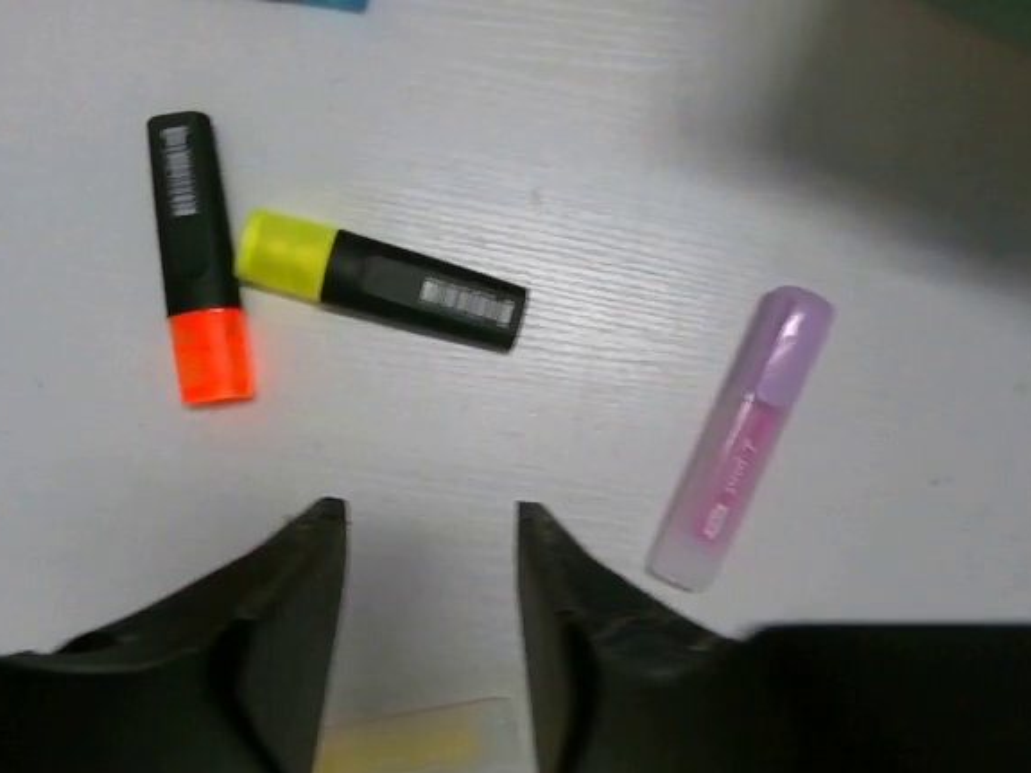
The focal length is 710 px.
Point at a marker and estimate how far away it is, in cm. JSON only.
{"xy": [298, 259], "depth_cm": 24.9}
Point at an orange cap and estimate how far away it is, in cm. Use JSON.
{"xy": [210, 341], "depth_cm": 25.1}
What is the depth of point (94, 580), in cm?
26.9
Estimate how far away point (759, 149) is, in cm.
26.5
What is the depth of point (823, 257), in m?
0.27
